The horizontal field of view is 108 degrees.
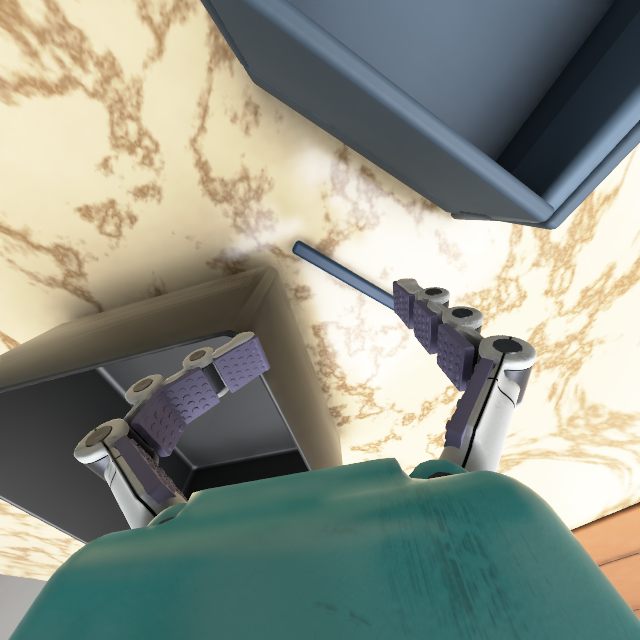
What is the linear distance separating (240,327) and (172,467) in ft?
1.29

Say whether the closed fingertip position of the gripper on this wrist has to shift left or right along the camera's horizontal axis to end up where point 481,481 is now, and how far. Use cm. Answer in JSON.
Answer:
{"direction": "right", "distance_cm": 3.3}

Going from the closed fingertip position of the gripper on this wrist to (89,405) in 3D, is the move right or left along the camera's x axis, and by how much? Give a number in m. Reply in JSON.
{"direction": "left", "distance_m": 0.280}

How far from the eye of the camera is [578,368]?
0.32 meters

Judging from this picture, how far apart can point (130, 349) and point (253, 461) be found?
349mm

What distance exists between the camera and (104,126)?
0.20 metres

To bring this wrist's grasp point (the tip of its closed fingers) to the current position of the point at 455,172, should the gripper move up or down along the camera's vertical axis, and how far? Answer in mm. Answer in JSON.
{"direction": "up", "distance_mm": 75}

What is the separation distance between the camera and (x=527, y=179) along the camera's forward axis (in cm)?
13.5

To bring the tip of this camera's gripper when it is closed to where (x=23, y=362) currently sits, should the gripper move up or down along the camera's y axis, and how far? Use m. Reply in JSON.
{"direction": "down", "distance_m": 0.035}

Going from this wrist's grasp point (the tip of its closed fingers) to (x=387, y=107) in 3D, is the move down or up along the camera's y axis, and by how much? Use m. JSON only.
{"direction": "up", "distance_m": 0.088}

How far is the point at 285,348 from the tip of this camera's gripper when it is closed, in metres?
0.07

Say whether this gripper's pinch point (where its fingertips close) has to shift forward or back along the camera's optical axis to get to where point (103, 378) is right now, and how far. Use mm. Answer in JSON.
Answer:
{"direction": "forward", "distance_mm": 161}

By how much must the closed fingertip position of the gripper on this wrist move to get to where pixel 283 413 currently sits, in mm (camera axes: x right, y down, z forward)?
(-18, 68, 13)

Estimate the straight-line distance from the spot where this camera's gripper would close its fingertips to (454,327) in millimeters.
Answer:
84

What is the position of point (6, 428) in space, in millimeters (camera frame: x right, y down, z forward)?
(-296, 102, 218)

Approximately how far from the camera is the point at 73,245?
244mm

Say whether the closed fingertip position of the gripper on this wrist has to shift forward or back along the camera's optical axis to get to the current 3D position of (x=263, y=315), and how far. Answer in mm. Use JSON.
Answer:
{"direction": "forward", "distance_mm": 21}

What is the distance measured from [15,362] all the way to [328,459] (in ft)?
0.96

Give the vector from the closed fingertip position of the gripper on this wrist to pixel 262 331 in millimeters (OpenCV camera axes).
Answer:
(-33, 10, 11)

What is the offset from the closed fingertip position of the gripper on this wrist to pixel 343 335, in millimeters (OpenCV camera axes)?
(37, 22, 146)
